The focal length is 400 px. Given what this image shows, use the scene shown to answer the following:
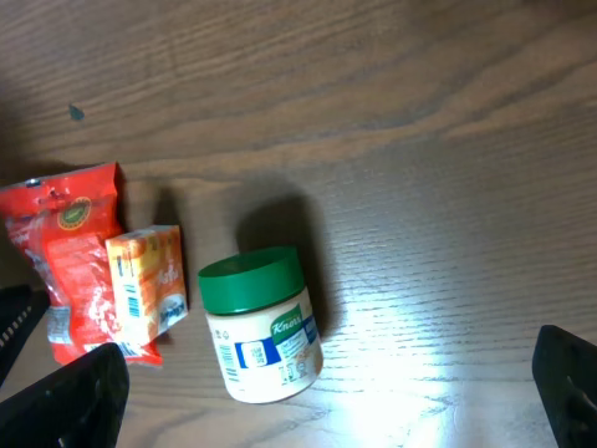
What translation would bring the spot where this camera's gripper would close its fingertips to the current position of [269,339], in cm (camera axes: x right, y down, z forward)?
(-2.1, 3.1, 13.7)

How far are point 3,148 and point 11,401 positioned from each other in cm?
36.3

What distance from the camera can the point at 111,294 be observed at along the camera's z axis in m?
0.303

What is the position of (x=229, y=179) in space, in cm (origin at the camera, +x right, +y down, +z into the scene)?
(-4.9, -3.2, 29.1)

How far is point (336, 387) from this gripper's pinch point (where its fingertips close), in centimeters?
22.1

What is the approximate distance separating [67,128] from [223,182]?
14.2 centimetres

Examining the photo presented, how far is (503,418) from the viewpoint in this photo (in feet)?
0.856

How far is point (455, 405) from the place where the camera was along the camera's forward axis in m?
0.270

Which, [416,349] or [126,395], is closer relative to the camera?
[126,395]

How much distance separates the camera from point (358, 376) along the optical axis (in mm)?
289

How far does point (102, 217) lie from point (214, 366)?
0.477ft

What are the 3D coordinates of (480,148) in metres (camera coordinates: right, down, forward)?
(0.108, -0.045, 0.233)

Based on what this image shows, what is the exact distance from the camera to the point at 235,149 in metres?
0.285

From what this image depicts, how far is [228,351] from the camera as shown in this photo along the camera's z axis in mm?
239

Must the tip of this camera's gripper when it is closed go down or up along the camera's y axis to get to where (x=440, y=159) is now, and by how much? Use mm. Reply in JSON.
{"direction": "up", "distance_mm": 74}

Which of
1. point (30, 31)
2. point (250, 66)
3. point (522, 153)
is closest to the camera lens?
point (522, 153)

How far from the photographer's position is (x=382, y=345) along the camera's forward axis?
279 millimetres

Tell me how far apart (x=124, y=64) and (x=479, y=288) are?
29.3 centimetres

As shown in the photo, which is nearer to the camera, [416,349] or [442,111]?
[442,111]

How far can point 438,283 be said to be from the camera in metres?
0.257

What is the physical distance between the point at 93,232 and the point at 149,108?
101mm

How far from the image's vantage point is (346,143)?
259 millimetres

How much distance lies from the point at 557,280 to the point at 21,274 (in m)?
0.435

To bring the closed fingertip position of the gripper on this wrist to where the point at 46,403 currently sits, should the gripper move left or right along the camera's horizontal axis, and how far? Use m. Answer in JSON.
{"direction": "left", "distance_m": 0.049}

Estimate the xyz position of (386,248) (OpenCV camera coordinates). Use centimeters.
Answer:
(5.8, 1.6, 26.4)

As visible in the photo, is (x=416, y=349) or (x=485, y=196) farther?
(x=416, y=349)

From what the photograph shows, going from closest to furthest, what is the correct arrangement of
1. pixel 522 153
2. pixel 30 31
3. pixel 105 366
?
pixel 105 366
pixel 522 153
pixel 30 31
